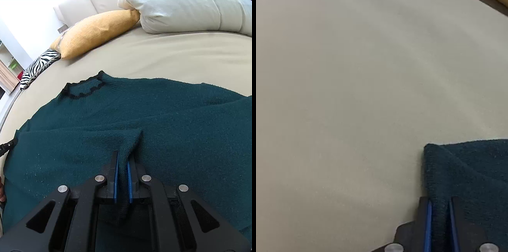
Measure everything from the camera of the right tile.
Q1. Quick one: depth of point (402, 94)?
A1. 16.7 centimetres

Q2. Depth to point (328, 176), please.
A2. 12.4 centimetres

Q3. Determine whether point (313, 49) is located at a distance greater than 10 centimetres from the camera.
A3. yes

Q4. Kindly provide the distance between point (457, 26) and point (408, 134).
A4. 17.2 centimetres

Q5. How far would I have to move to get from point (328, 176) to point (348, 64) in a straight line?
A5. 9.6 centimetres

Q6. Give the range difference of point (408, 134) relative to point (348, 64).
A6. -4.0 centimetres

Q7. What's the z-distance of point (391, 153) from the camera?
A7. 13.5 centimetres

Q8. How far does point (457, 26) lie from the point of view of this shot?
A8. 24.7 centimetres

